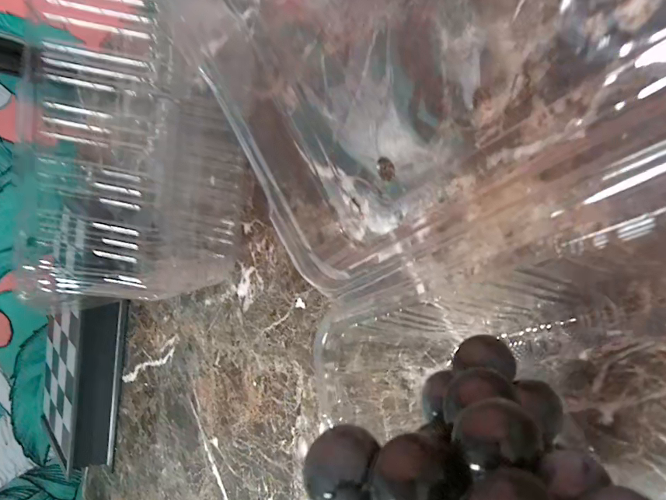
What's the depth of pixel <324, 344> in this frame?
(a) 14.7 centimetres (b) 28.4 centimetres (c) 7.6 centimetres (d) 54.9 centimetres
b
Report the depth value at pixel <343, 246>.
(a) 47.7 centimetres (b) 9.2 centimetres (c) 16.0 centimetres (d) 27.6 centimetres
d
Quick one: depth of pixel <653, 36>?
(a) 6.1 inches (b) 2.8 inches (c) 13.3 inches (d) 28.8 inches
a
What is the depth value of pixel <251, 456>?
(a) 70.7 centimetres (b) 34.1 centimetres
b
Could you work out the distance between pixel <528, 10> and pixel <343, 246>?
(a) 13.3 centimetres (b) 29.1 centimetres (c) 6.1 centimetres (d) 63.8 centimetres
a
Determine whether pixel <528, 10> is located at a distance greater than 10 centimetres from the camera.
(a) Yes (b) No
a
